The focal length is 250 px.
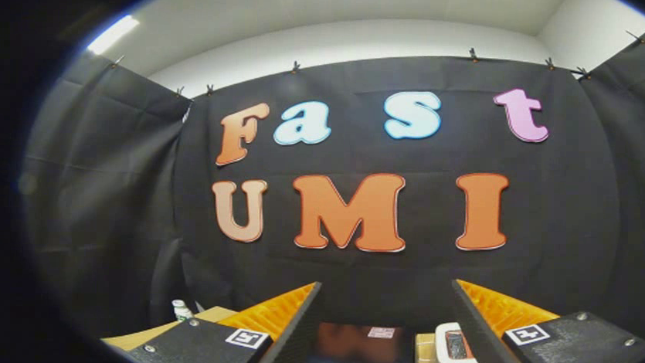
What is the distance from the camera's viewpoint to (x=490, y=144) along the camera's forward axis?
2.192 ft

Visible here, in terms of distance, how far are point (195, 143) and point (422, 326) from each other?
128.9 cm

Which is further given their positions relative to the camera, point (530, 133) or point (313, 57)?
point (313, 57)

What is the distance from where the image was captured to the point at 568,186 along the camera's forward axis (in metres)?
0.537

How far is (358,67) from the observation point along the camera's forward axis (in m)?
0.903

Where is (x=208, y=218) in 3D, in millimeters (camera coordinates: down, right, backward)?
(169, -509, -1028)

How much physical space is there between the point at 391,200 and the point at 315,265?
349 mm

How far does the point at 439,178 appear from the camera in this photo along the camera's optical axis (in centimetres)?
70.5

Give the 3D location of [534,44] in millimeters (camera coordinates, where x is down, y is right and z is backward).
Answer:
(-1126, 1283, -985)

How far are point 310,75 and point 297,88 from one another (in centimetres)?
8.3

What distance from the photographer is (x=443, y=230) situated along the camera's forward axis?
0.670 m

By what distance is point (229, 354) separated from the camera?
5.9 cm

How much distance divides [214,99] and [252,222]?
0.762m

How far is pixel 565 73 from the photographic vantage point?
59.3cm

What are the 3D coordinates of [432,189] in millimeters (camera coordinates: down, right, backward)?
(26, 328, -706)

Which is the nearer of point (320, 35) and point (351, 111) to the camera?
point (351, 111)

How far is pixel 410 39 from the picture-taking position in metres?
1.217

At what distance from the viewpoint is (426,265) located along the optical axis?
667 millimetres

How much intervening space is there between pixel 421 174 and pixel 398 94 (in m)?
0.340

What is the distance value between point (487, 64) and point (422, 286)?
964mm

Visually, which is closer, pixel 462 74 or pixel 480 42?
pixel 462 74
